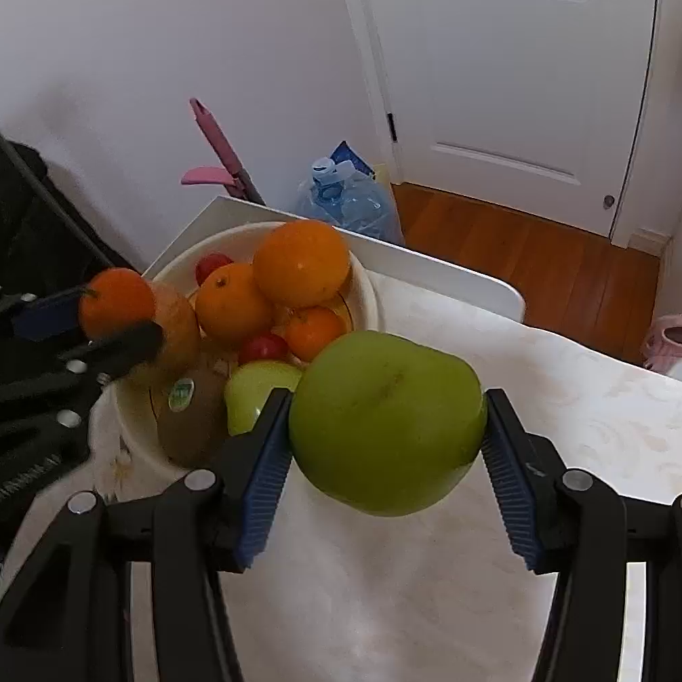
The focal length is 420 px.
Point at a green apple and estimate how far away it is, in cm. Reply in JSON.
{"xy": [385, 414], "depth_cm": 9.0}
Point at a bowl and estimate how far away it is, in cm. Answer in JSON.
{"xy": [137, 417], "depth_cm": 23.6}
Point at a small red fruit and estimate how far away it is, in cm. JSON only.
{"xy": [265, 347], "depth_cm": 24.0}
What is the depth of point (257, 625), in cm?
17.0
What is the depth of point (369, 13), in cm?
95.8
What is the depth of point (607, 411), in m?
0.211
